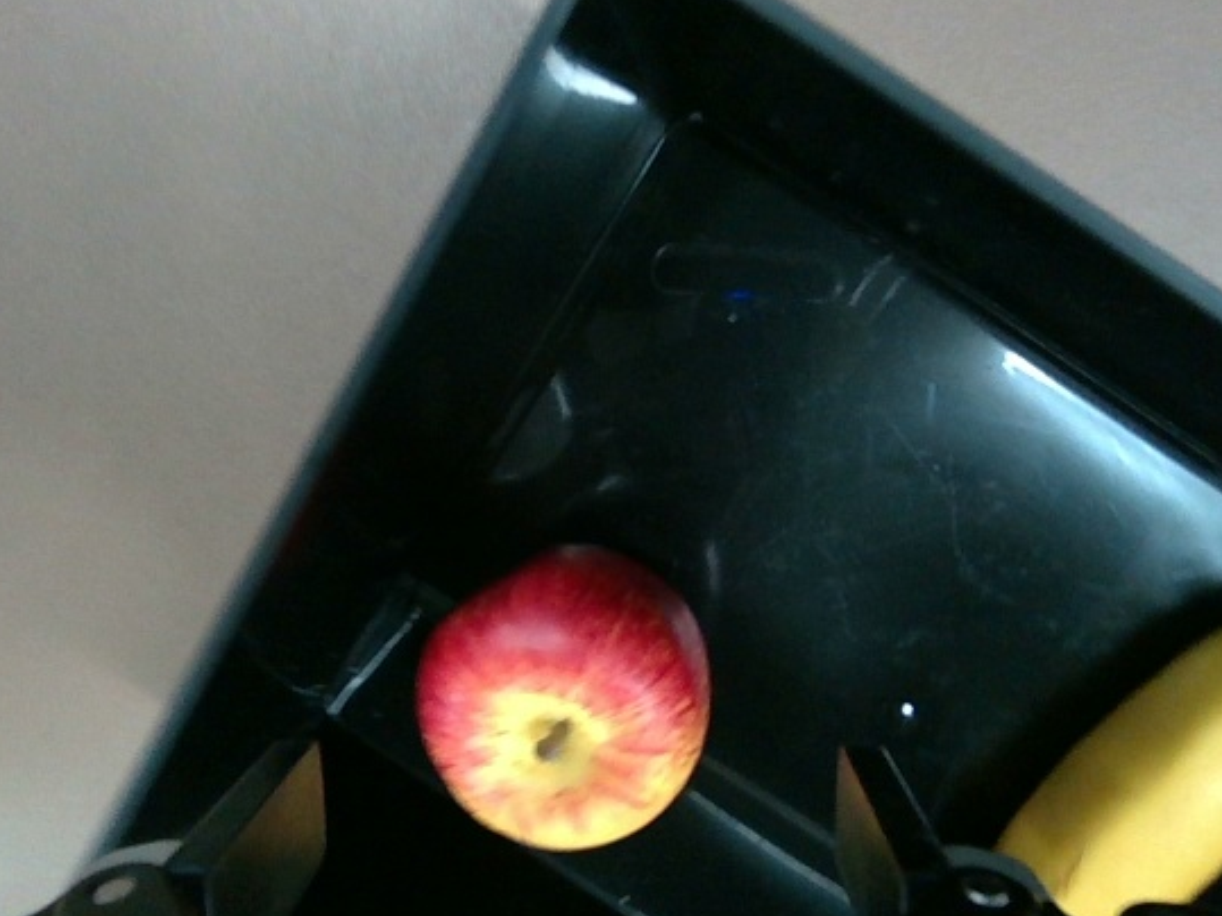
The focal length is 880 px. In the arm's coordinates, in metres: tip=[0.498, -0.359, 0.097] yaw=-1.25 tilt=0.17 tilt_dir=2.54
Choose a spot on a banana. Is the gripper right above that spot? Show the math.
Banana: pixel (1198, 762)
Spot straight below the gripper: (613, 705)
Error right in the picture ≈ 0.142 m
Error up in the picture ≈ -0.024 m
Picture right, in the arm's axes = (cos(yaw), sin(yaw)) = (cos(-1.25), sin(-1.25)) = (0.315, -0.949)
Picture up, in the arm's axes = (-sin(yaw), cos(yaw)) = (0.949, 0.315)
Move = error right × picture right + error up × picture up = 0.142 × (0.315, -0.949) + (-0.024) × (0.949, 0.315) = (0.022, -0.142) m
Goal = tip + move = (0.498, -0.359) + (0.022, -0.142) = (0.520, -0.501) m
Length of the move = √(0.022² + (-0.142)²) = 0.144 m
Lined up (within 0.02 m)? 0.144 ≥ 0.02, so no
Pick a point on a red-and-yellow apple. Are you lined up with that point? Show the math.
Red-and-yellow apple: pixel (563, 699)
Spot straight below the gripper: (613, 705)
Error right in the picture ≈ -0.011 m
Error up in the picture ≈ 0.002 m
Picture right, in the arm's axes = (cos(yaw), sin(yaw)) = (cos(-1.25), sin(-1.25)) = (0.315, -0.949)
Picture up, in the arm's axes = (-sin(yaw), cos(yaw)) = (0.949, 0.315)
Move = error right × picture right + error up × picture up = -0.011 × (0.315, -0.949) + 0.002 × (0.949, 0.315) = (-0.002, 0.011) m
Goal = tip + move = (0.498, -0.359) + (-0.002, 0.011) = (0.496, -0.348) m
Length of the move = √((-0.002)² + 0.011²) = 0.011 m
Lined up (within 0.02 m)? 0.011 < 0.02, so yes
